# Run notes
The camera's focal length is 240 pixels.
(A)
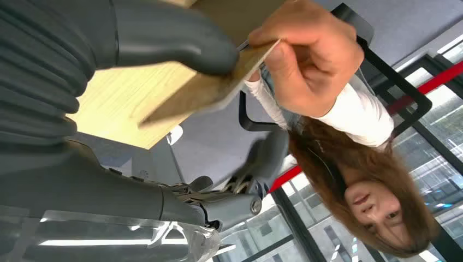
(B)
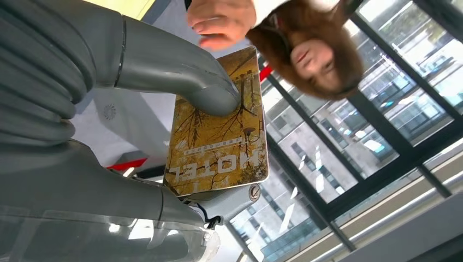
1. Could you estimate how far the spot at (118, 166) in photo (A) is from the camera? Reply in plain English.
The spot at (118, 166) in photo (A) is at a depth of 2.031 m.
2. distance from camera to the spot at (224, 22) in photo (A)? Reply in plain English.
The spot at (224, 22) in photo (A) sits 0.311 m from the camera.
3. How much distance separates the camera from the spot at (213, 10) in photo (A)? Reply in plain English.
The image puts the spot at (213, 10) in photo (A) at a depth of 0.360 m.
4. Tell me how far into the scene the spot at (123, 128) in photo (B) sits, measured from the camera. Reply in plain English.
The spot at (123, 128) in photo (B) appears at a camera distance of 1.311 m.
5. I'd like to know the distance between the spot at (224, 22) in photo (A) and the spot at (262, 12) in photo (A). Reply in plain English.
From the spot at (224, 22) in photo (A) to the spot at (262, 12) in photo (A) it is 0.065 m.
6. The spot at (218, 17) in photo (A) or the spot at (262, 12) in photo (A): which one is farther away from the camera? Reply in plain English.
Of the spot at (218, 17) in photo (A) and the spot at (262, 12) in photo (A), the one farther from the camera is the spot at (218, 17) in photo (A).
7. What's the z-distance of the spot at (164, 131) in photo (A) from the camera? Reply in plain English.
The camera's distance to the spot at (164, 131) in photo (A) comes out to 0.696 m.
